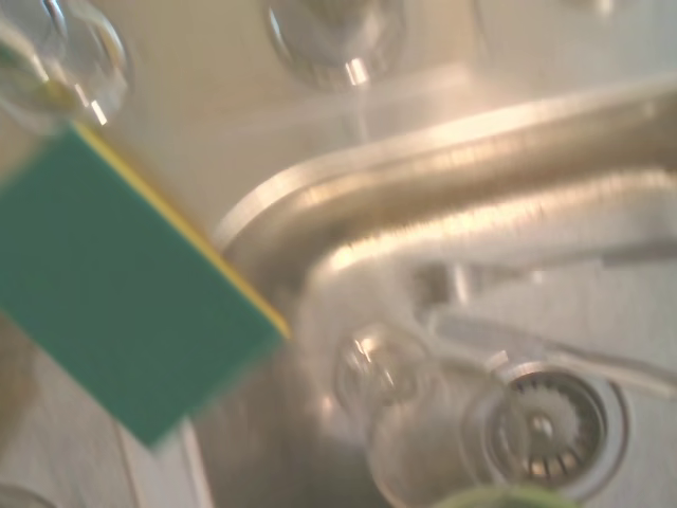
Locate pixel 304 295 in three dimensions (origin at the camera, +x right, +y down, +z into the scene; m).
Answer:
(-0.030, 0.027, 0.441)

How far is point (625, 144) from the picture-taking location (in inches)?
17.48

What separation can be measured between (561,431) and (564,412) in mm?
14

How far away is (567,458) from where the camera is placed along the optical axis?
0.457m

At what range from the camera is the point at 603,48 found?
1.441 ft

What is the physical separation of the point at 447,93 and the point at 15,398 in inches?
14.28

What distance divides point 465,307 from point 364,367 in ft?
0.273

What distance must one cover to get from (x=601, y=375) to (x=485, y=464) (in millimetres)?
104

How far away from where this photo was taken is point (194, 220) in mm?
433

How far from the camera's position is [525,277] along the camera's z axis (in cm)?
44.7

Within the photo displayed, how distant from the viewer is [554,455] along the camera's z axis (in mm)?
457

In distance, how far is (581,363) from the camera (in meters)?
0.452

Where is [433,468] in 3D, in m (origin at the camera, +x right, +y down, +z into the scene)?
(0.061, 0.149, 0.452)

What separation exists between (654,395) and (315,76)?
32.7cm

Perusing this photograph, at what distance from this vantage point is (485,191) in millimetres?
442

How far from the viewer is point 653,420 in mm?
457

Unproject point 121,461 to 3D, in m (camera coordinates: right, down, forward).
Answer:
(-0.157, 0.142, 0.444)

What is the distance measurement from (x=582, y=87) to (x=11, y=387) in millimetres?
443
